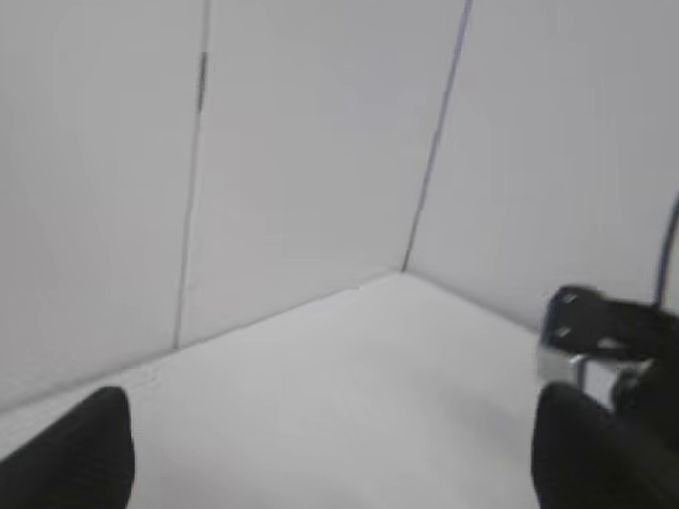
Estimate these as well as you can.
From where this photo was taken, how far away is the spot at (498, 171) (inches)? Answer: approximately 30.9 inches
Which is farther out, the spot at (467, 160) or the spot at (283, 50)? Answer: the spot at (467, 160)
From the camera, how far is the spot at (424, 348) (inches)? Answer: approximately 27.2 inches
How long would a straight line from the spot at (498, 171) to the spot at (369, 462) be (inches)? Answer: approximately 17.2 inches
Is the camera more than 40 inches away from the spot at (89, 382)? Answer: no
